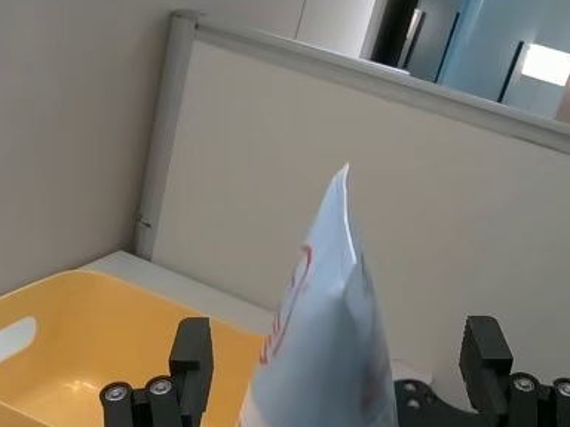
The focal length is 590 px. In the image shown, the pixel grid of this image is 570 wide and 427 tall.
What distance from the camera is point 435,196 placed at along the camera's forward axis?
0.696 m

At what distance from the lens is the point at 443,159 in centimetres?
68.5

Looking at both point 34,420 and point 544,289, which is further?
point 544,289

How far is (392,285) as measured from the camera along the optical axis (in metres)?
0.736

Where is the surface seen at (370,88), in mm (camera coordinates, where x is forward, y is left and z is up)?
(702, -102, 147)

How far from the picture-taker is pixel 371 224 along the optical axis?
28.86 inches

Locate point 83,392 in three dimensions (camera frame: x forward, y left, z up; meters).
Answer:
(0.545, 0.188, -0.168)

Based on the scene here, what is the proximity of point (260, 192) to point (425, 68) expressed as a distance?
2.772 metres

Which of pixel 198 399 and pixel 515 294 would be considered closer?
pixel 198 399

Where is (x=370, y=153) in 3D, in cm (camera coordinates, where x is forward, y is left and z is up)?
(71.8, -10.5, 7.2)

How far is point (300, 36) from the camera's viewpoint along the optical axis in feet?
3.860

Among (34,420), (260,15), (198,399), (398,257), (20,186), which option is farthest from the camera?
(260,15)

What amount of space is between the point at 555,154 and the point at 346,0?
2.699 feet

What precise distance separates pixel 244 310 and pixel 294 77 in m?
0.314

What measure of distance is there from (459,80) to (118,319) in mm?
3151

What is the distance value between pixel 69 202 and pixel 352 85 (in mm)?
369

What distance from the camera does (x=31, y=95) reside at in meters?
0.597

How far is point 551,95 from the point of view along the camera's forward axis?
10.457ft

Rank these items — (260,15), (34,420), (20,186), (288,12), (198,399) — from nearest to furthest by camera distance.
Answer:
(198,399)
(34,420)
(20,186)
(260,15)
(288,12)

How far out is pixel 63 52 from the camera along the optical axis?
61.3 cm

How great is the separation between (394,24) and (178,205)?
3.949ft

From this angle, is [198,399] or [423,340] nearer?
[198,399]

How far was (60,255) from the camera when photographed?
0.744 metres
